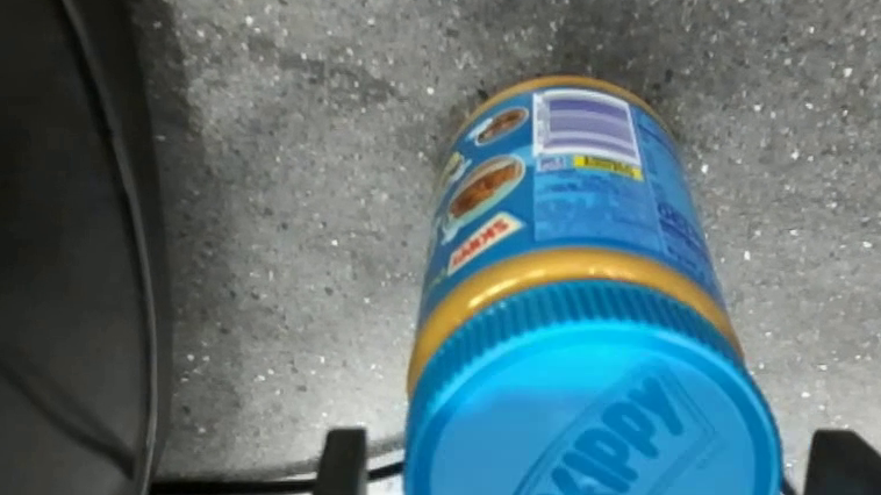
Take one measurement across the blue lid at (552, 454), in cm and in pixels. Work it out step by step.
True size ≈ 7.0 cm
Edges: (407, 454), (780, 454)
Size in the image = 780 - 407 = 373 px
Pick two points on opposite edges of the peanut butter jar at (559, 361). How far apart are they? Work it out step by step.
True size ≈ 6.9 cm
Edges: (407, 417), (724, 301)
Size in the image = sqrt((724 - 407)^2 + (417 - 301)^2) = 338 px
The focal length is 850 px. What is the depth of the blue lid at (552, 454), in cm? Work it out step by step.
Distance = focal length * true size / size in the image = 850 * 7.0 / 373 = 16.0 cm
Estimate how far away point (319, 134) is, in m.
0.262
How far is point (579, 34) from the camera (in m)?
0.237
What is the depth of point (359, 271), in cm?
29.5
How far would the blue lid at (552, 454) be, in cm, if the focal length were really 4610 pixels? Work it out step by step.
Distance = focal length * true size / size in the image = 4610 * 7.0 / 373 = 86.5 cm
